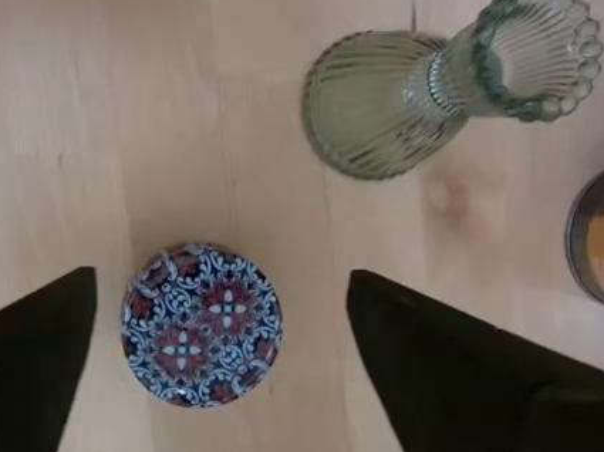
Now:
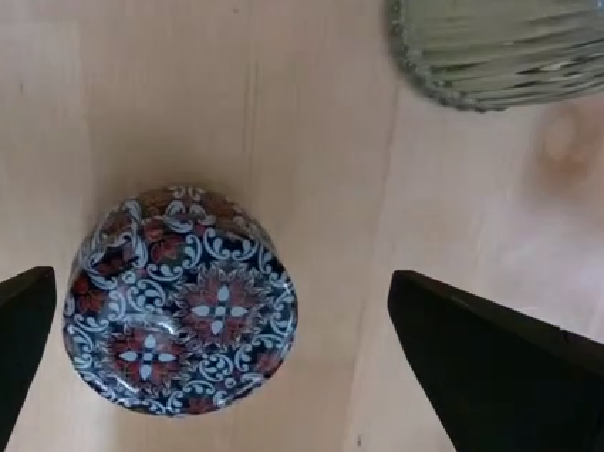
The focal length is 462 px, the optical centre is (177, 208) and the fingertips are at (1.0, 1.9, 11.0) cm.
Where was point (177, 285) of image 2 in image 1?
[197, 291]
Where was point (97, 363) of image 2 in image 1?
[147, 357]
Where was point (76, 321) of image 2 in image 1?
[131, 325]
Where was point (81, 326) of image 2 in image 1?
[135, 328]
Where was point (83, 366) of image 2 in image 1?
[136, 362]
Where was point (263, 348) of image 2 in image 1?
[261, 339]
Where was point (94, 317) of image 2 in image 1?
[144, 319]
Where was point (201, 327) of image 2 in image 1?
[216, 322]
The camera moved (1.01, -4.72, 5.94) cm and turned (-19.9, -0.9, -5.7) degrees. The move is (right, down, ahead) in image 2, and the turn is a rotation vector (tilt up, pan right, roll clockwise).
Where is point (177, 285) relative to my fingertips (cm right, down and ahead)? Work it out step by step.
Same point in image 1: (197, 291)
Lens distortion: small
Corrected for the turn = (197, 291) rotated by (19.9, 0.9, 5.7) degrees = (204, 131)
Disparity in y = 131 - 285 = -154 px
Pixels from centre = 131 - 208 = -77 px
Depth = (focal length * move down - pixels from centre * move ahead) / disparity = (462 * (-4.72) - (-77) * 5.94) / (-154) = (-2180.64 - (-457.38)) / (-154) = -1723.26 / (-154) = 11.2 cm
Right of the camera = (x - centre x) * depth / focal length = (177 - 177) * 11.2 / 462 = 0.0 cm
Down from the camera = (y - centre y) * depth / focal length = (285 - 208) * 11.2 / 462 = 1.9 cm
From the fingertips = (right, down, depth) - fingertips = (0.0, 1.9, 11.2) - (1.0, 1.9, 11.0) = (-1.0, 0.0, 0.2) cm
Between the fingers? yes
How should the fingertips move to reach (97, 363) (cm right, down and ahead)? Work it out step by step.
Same point in image 1: (147, 357)
Lens distortion: small
Corrected for the turn = (147, 357) rotated by (19.9, 0.9, 5.7) degrees = (149, 189)
Disparity in y = 189 - 363 = -174 px
Pixels from centre = 189 - 208 = -19 px
Depth = (focal length * move down - pixels from centre * move ahead) / disparity = (462 * (-4.72) - (-19) * 5.94) / (-174) = (-2180.64 - (-112.86)) / (-174) = -2067.78 / (-174) = 11.9 cm
Right of the camera = (x - centre x) * depth / focal length = (97 - 177) * 11.9 / 462 = -2.1 cm
Down from the camera = (y - centre y) * depth / focal length = (363 - 208) * 11.9 / 462 = 4.0 cm
From the fingertips = (right, down, depth) - fingertips = (-2.1, 4.0, 11.9) - (1.0, 1.9, 11.0) = (-3.1, 2.1, 0.9) cm
Between the fingers? no
